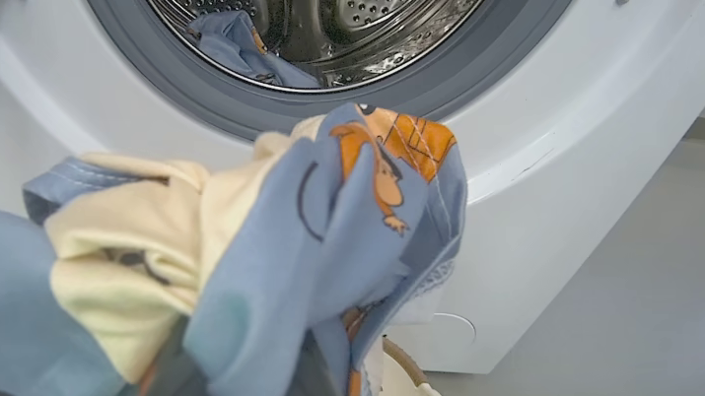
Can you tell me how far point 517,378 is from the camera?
63.3 centimetres

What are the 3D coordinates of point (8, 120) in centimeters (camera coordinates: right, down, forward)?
(-23.3, -5.3, 29.3)

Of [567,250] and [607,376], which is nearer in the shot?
[567,250]

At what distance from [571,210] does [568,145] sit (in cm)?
7.0

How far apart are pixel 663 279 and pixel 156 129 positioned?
2.749 feet

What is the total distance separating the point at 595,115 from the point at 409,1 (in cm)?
36.9

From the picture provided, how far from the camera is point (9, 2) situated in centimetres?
26.1

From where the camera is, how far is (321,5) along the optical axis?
646mm

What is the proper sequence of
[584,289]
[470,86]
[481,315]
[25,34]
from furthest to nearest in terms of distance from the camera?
[584,289] > [481,315] > [470,86] > [25,34]

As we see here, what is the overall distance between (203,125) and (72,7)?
0.383 ft

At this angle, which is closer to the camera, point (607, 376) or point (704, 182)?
point (607, 376)

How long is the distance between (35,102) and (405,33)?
48.5 centimetres

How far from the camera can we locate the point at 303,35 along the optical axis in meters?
0.658

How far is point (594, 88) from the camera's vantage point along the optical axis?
37.7cm

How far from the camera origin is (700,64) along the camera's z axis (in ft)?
1.195

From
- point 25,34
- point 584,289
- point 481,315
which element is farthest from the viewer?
point 584,289

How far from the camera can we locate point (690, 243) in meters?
0.972

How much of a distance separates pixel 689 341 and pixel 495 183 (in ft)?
1.818

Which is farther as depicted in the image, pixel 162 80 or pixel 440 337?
pixel 440 337

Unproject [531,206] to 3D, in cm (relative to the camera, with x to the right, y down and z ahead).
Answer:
(14.0, 0.6, 42.6)

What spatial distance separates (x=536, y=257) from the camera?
0.472m

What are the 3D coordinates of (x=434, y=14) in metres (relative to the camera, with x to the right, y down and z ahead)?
(0.101, -0.235, 0.648)

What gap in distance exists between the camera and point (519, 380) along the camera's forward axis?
2.073 feet
